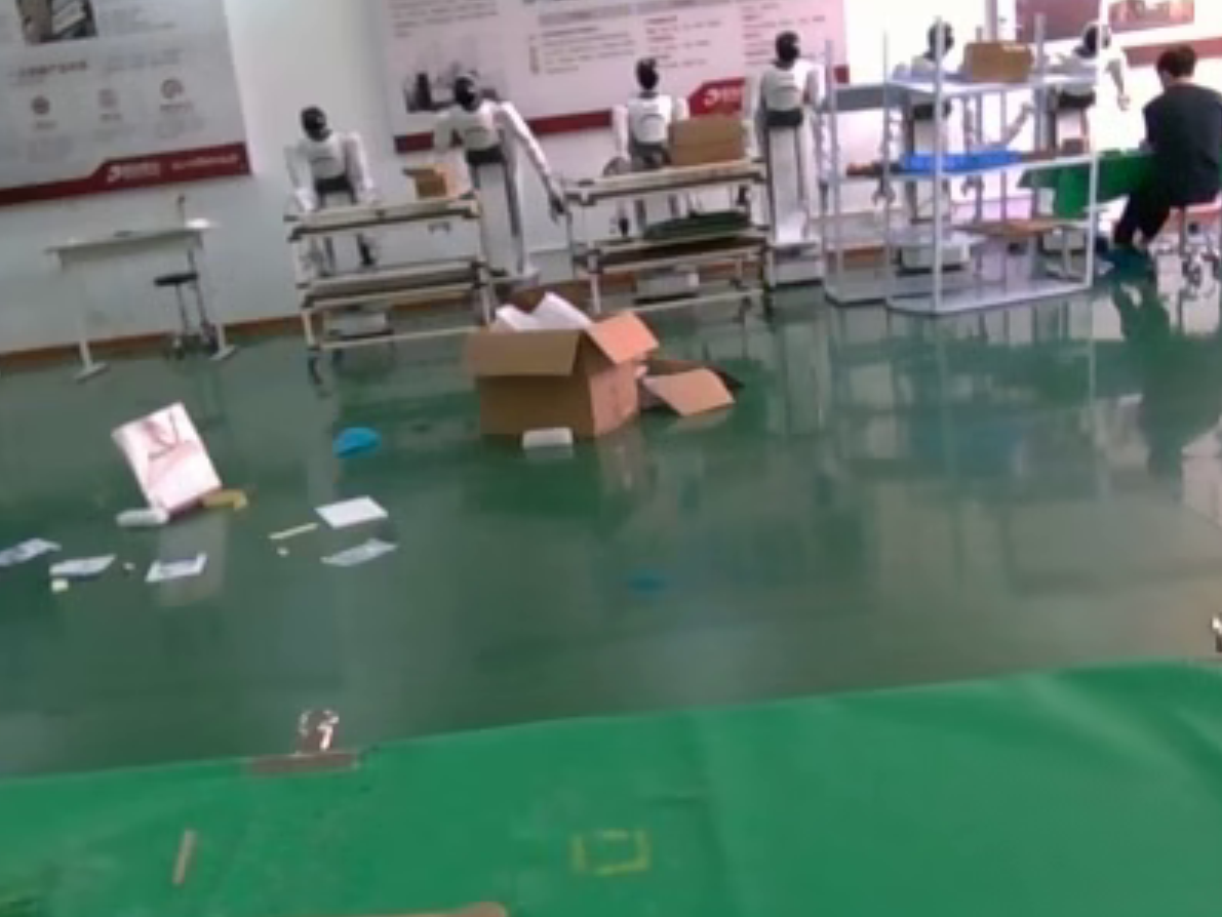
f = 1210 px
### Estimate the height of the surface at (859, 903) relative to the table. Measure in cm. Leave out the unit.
0.0

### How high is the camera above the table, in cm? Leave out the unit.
34.4

